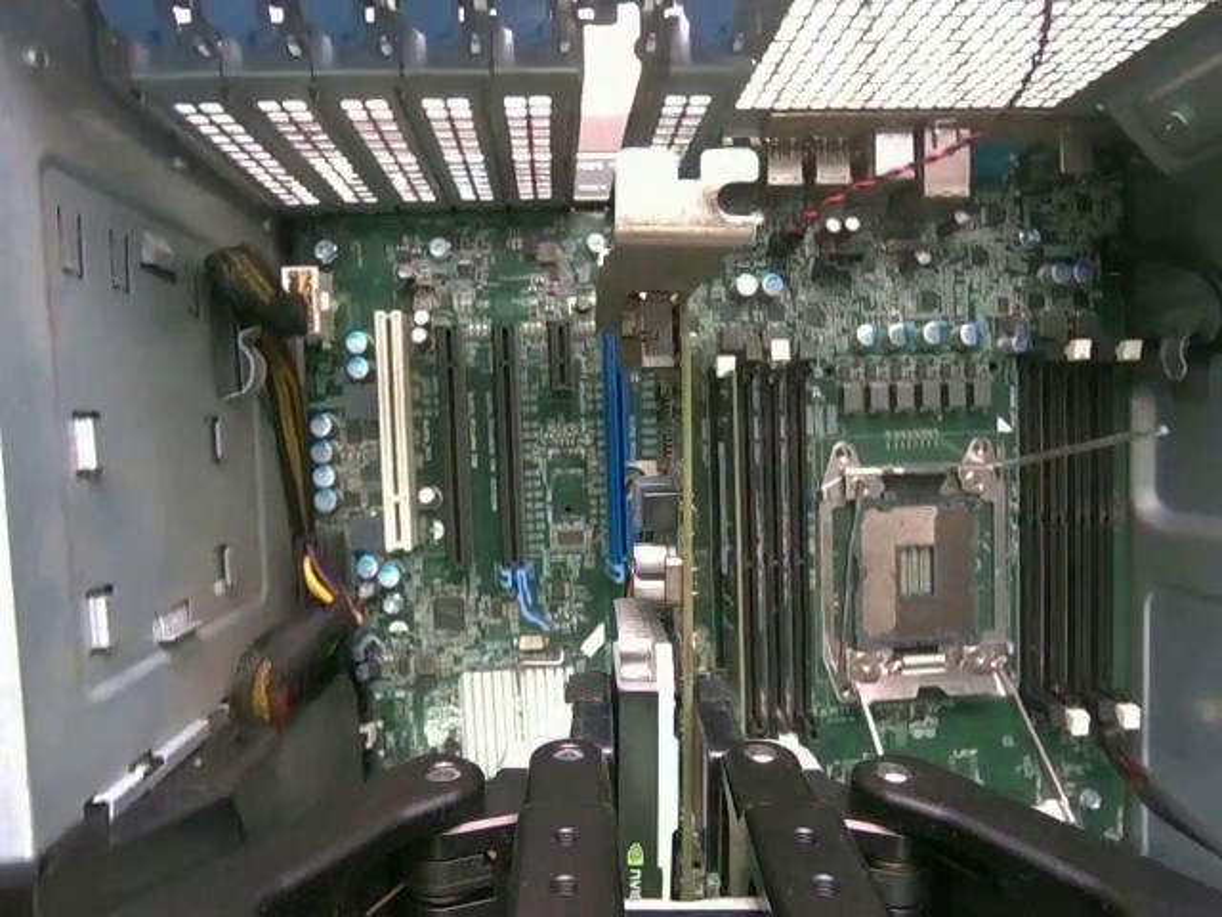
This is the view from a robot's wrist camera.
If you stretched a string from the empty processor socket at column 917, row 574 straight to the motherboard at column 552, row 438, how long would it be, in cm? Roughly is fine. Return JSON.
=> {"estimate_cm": 15}
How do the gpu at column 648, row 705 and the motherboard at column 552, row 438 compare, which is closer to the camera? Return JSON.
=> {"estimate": "gpu"}
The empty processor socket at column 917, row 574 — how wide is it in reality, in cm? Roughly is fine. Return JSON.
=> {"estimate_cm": 8}
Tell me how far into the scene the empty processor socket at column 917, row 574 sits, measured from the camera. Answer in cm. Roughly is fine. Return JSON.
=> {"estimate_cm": 30}
